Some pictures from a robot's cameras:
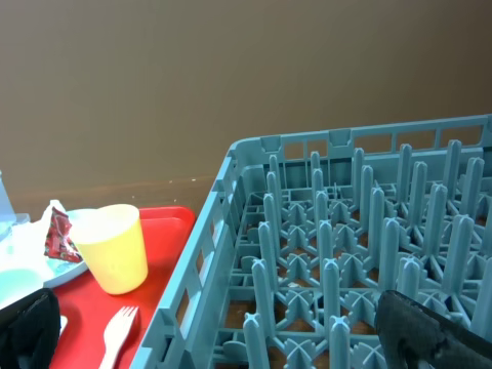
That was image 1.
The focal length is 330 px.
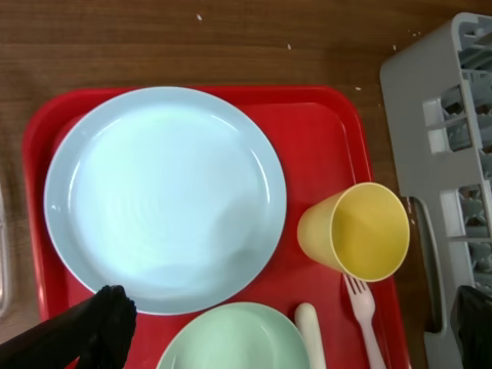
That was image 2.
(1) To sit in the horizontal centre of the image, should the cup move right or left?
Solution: Left.
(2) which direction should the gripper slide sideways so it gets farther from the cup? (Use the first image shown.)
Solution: Right.
